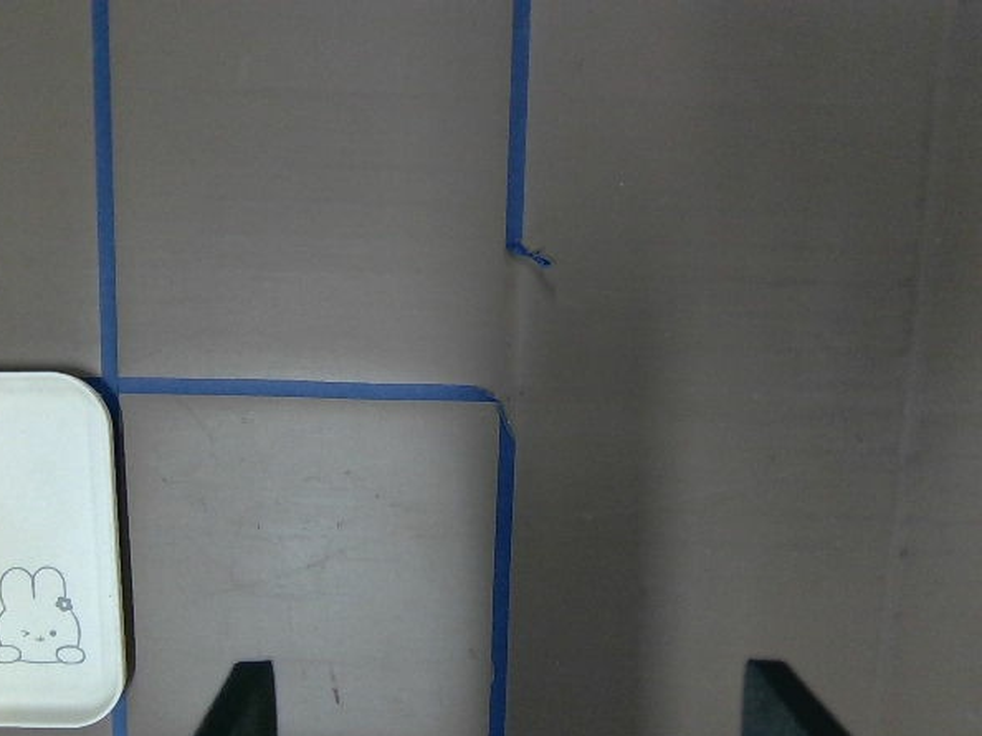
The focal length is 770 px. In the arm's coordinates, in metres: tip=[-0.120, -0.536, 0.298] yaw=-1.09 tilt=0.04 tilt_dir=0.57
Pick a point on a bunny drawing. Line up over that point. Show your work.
Bunny drawing: at (40, 632)
Spot straight below the gripper: (484, 458)
Error right in the picture ≈ -0.280 m
Error up in the picture ≈ -0.104 m
Picture right, in the arm's axes = (cos(yaw), sin(yaw)) = (cos(-1.09), sin(-1.09)) = (0.462, -0.887)
Picture up, in the arm's axes = (-sin(yaw), cos(yaw)) = (0.887, 0.462)
Move = error right × picture right + error up × picture up = -0.280 × (0.462, -0.887) + (-0.104) × (0.887, 0.462) = (-0.222, 0.200) m
Goal = tip + move = (-0.120, -0.536) + (-0.222, 0.200) = (-0.342, -0.336) m
Distance to move = √((-0.222)² + 0.200²) = 0.299 m
Lined up before the move (within 0.02 m)? 0.299 ≥ 0.02, so no
